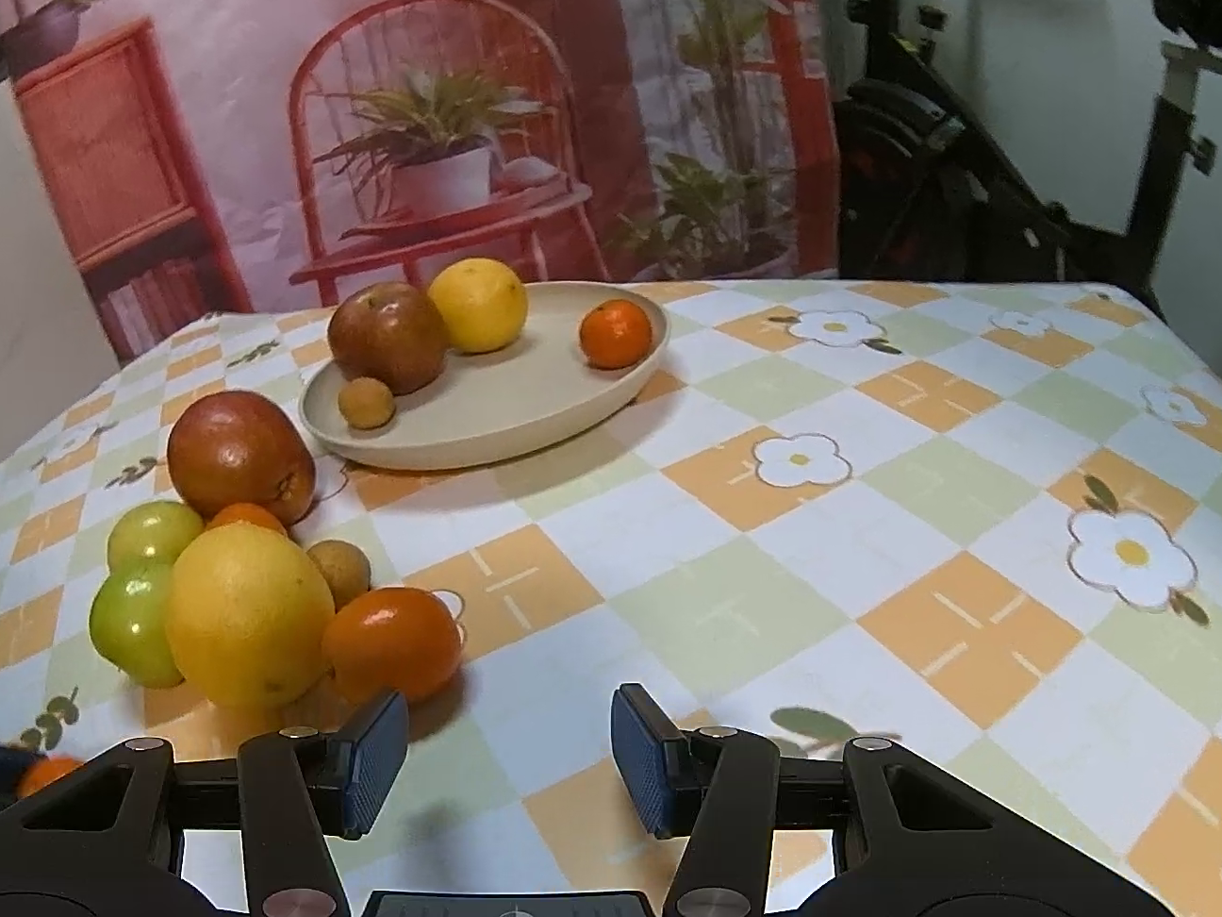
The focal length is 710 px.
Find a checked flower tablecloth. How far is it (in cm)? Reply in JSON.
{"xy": [871, 537], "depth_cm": 21.9}
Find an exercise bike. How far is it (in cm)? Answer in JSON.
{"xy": [905, 167], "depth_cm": 97.4}
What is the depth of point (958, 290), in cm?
37.8
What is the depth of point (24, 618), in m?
0.304
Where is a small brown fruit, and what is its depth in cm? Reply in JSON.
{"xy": [364, 402], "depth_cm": 34.8}
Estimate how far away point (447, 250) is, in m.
0.963
